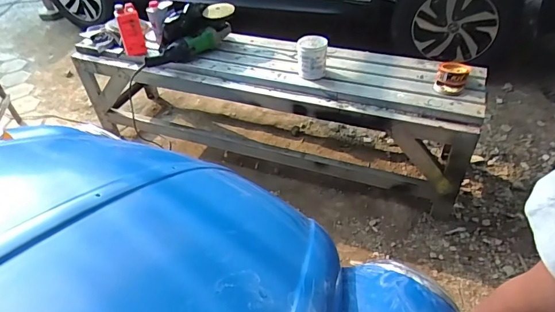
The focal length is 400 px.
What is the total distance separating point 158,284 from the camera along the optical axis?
0.549m

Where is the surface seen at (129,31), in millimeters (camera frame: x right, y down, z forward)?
(-609, -512, 1650)

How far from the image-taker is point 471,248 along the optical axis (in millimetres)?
1505

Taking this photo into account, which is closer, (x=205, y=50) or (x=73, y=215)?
(x=73, y=215)

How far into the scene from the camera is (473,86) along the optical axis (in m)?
1.359

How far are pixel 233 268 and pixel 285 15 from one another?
185.4 cm

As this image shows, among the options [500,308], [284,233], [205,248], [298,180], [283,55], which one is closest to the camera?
[500,308]

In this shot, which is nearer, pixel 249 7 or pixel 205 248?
pixel 205 248

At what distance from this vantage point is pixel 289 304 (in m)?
0.586

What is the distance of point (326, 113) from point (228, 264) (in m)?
0.942

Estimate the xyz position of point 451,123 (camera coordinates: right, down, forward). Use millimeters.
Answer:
(563, -105, 1295)

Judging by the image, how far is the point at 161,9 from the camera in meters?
1.631

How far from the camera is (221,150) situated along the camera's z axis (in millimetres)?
1945

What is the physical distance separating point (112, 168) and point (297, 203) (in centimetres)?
106.2

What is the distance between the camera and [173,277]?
0.565m

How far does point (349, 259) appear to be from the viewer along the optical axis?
5.042 feet

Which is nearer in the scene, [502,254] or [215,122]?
[502,254]

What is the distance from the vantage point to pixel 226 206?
80.2 cm

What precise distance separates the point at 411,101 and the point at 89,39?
1429mm

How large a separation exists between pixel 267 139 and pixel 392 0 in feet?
3.146

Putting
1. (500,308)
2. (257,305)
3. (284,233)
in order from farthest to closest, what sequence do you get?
(284,233)
(257,305)
(500,308)

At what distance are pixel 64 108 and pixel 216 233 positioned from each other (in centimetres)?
206.1

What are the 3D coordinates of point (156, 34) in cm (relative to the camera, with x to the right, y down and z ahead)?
(-52.9, -53.4, 175.4)
